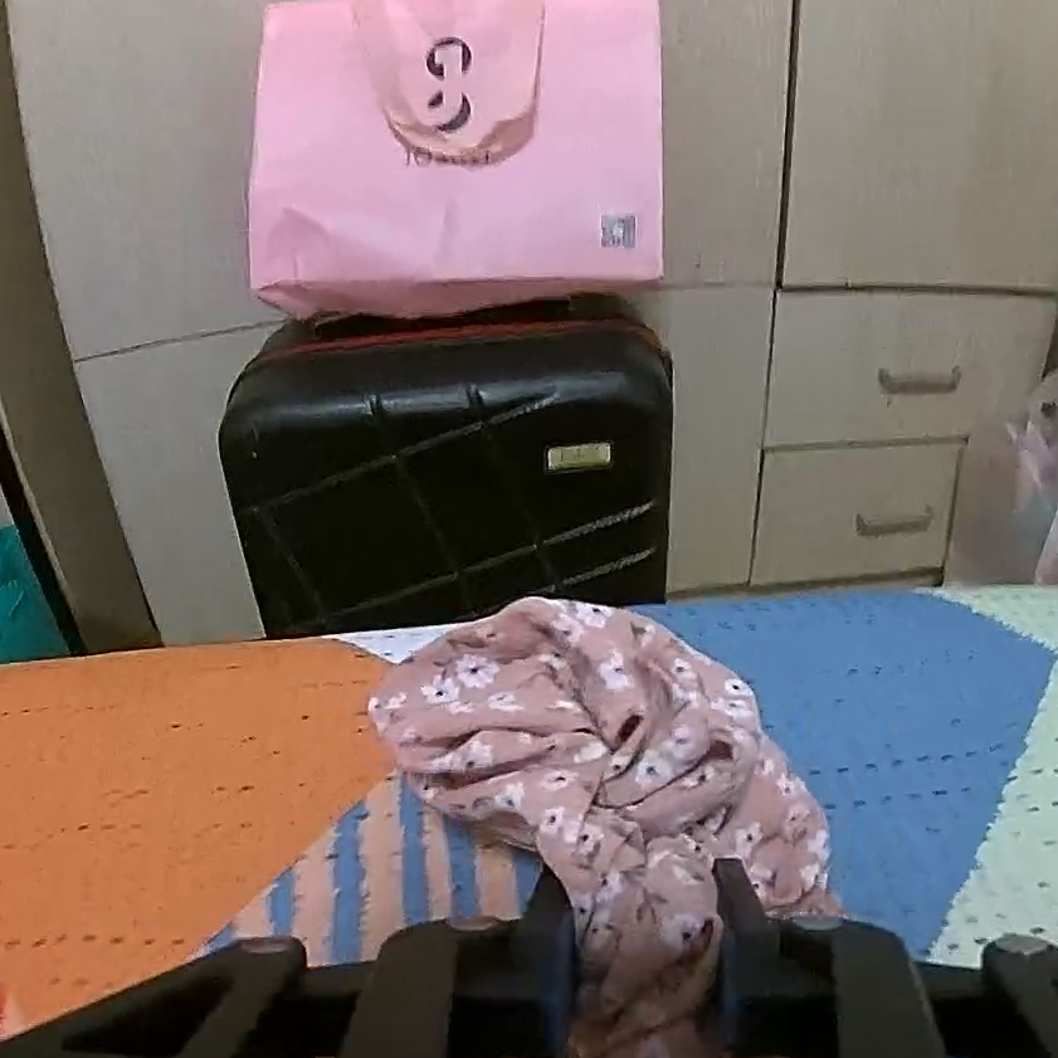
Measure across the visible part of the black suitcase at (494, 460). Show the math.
Physical size: about 34.9 cm
Edge pixels: (227, 486), (672, 444)
Apparent size = sqrt((672 - 227)^2 + (486 - 444)^2) = 447 px
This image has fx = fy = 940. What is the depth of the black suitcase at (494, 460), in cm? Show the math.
Depth = focal length * physical size / apparent size = 940 * 34.9 / 447 = 73.4 cm
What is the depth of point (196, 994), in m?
0.085
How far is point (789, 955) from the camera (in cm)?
10.4
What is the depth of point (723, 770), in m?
0.148
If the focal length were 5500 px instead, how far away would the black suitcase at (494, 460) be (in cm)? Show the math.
Depth = focal length * physical size / apparent size = 5500 * 34.9 / 447 = 429.4 cm
